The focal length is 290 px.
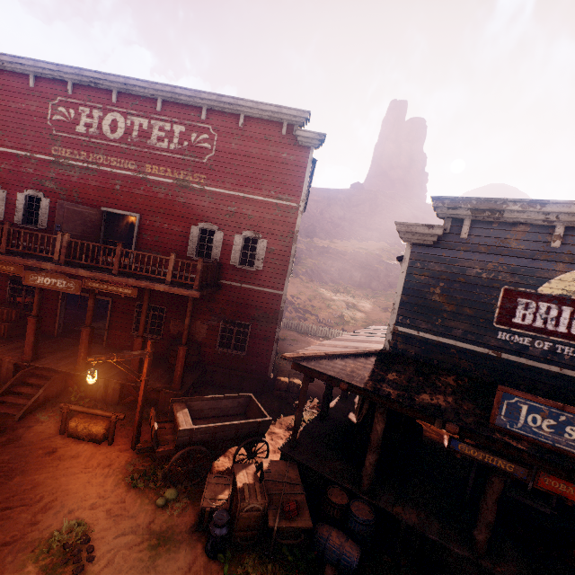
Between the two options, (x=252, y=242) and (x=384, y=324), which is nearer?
(x=252, y=242)

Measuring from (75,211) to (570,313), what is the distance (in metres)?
17.2

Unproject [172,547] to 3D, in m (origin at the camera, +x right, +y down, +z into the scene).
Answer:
(-2.44, 5.49, 6.07)

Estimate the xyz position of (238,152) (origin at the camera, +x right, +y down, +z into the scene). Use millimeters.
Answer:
(-2175, -6008, 12773)

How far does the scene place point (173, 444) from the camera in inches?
307

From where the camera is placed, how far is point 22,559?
211 inches

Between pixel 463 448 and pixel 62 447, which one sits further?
pixel 62 447

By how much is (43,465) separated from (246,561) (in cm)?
581

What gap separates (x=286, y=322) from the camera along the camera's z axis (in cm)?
2888

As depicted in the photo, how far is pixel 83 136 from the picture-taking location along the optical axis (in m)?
12.8

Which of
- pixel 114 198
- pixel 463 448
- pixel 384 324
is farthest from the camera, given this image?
pixel 384 324

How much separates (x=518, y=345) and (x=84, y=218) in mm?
16255

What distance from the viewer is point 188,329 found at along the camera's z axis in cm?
1063

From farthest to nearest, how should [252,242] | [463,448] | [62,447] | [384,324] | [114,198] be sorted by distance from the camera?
[384,324], [252,242], [114,198], [62,447], [463,448]

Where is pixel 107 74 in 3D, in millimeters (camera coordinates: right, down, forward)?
(-7680, -9098, 12258)

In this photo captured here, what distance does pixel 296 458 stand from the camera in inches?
319

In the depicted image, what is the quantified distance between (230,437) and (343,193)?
7224 cm

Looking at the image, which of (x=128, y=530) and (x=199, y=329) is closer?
(x=128, y=530)

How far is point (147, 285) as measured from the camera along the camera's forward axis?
995 cm

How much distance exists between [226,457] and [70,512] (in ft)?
13.0

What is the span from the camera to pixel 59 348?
40.6 ft

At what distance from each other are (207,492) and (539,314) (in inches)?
362

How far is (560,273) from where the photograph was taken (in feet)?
22.7
